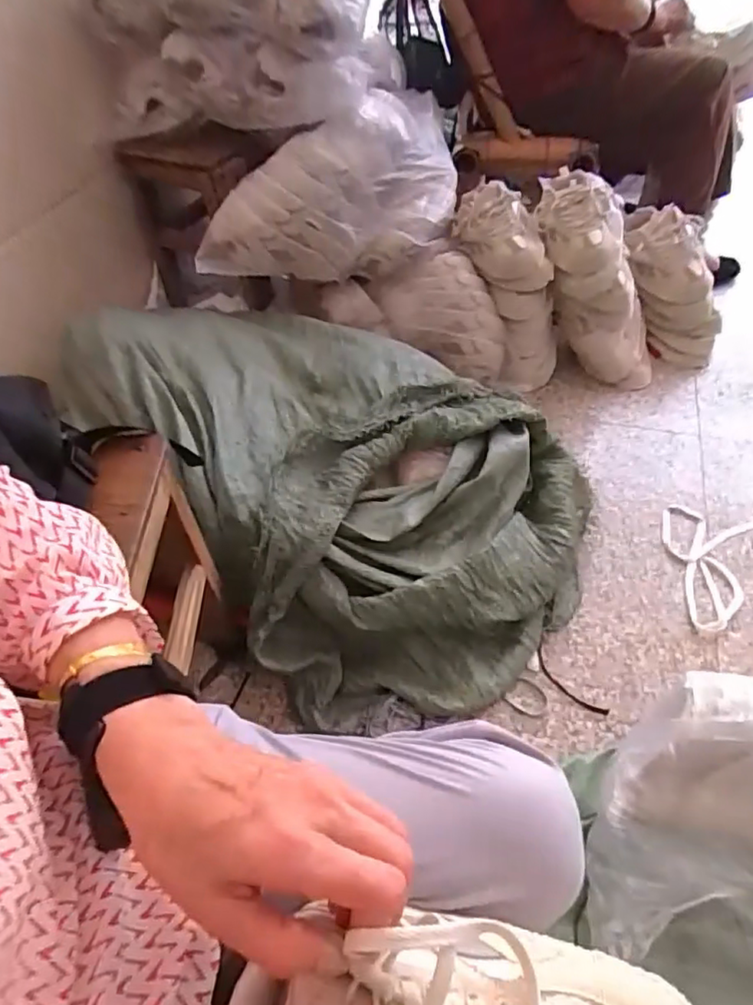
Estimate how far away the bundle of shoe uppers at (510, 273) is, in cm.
116.5
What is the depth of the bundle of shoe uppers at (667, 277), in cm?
129.8
